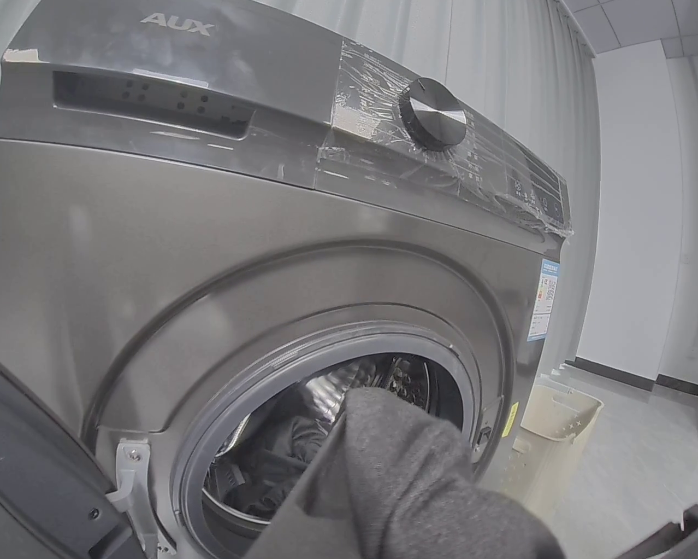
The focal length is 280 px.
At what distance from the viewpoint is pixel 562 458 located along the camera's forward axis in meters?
0.503

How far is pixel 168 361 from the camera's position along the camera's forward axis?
6.12 inches

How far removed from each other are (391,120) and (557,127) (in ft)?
5.882

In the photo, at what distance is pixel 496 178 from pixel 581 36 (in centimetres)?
298.3

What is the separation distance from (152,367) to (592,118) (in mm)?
2850

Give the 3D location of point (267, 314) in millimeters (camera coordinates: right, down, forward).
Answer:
(-53, 23, 181)

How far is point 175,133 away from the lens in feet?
0.424

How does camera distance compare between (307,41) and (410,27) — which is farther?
(410,27)

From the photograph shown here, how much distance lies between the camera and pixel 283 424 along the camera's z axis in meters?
0.492

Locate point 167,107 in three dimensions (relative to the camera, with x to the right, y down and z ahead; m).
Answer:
(-0.102, -0.092, 0.125)

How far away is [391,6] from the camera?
0.684 meters

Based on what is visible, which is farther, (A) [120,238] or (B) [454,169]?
(B) [454,169]

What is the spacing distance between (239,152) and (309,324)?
119 millimetres

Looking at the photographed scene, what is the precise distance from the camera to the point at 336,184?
17.3 centimetres

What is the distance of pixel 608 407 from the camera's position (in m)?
1.211

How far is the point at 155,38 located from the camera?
0.107 metres

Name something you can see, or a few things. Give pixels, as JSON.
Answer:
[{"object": "garment", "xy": [423, 496]}]

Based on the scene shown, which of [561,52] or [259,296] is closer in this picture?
[259,296]
